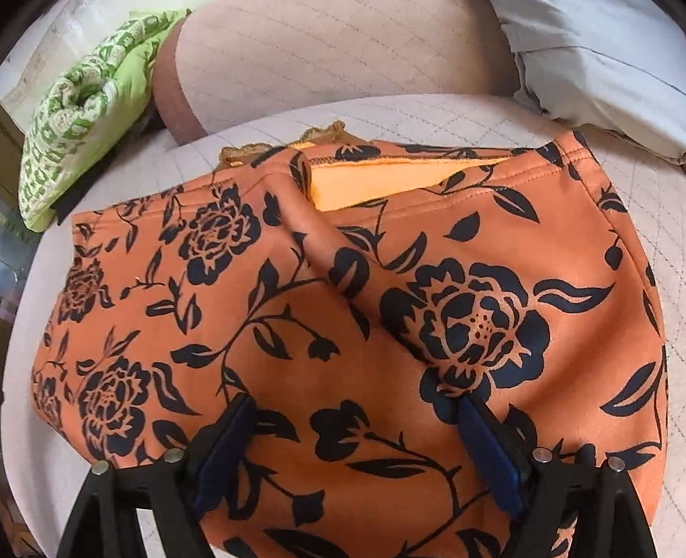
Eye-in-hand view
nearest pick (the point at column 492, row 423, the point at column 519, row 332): point at column 492, row 423
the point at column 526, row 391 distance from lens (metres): 0.093
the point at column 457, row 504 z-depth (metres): 0.076
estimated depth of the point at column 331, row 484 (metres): 0.088
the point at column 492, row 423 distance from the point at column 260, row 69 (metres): 0.375
